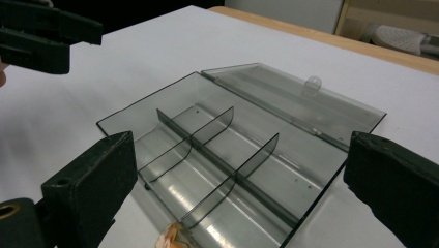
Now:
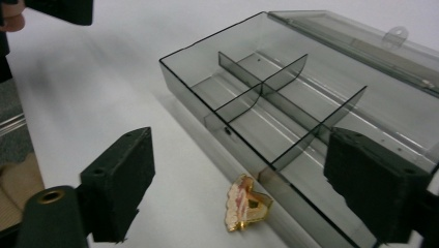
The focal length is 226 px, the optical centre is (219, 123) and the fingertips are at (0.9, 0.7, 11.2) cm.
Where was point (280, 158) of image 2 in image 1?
[200, 205]
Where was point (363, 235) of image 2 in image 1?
out of view
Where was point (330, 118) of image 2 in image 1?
[245, 165]
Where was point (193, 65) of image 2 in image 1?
[132, 123]
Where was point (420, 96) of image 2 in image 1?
[315, 141]
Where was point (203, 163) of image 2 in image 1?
[136, 216]
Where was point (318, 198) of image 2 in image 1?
[237, 241]
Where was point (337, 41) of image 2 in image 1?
[251, 97]
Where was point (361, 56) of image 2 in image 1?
[270, 109]
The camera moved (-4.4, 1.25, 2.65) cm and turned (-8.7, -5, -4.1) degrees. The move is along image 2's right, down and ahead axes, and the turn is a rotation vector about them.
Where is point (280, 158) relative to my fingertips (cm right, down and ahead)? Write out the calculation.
In image 1: (200, 205)
Lens distortion: small
Corrected for the turn = (200, 205) rotated by (8.7, 5, 4.1) degrees = (216, 167)
Parallax in x = 216 - 280 = -64 px
Pixels from centre = 216 - 219 = -3 px
Depth = (focal length * move right - pixels from centre * move ahead) / parallax = (226 * (-4.4) - (-3) * 2.65) / (-64) = (-994.4 - (-7.95)) / (-64) = -986.45 / (-64) = 15.4 cm
Right of the camera = (x - centre x) * depth / focal length = (280 - 219) * 15.4 / 226 = 4.2 cm
Down from the camera = (y - centre y) * depth / focal length = (158 - 123) * 15.4 / 226 = 2.4 cm
Offset = (right, down, depth) - fingertips = (4.2, 2.4, 15.4) - (0.9, 0.7, 11.2) = (3.3, 1.7, 4.2) cm
Would closing now pinch that exact spot? no
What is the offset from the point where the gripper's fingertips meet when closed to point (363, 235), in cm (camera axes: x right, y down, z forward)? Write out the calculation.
In image 1: out of view, so can't triangulate
Depth by eye ~ 11.7 cm
Right of the camera = (x - centre x) * depth / focal length = (363 - 219) * 11.7 / 226 = 7.5 cm
Down from the camera = (y - centre y) * depth / focal length = (235 - 123) * 11.7 / 226 = 5.8 cm
Offset = (right, down, depth) - fingertips = (7.5, 5.8, 11.7) - (0.9, 0.7, 11.2) = (6.6, 5.1, 0.5) cm
Would closing now pinch that exact spot? no
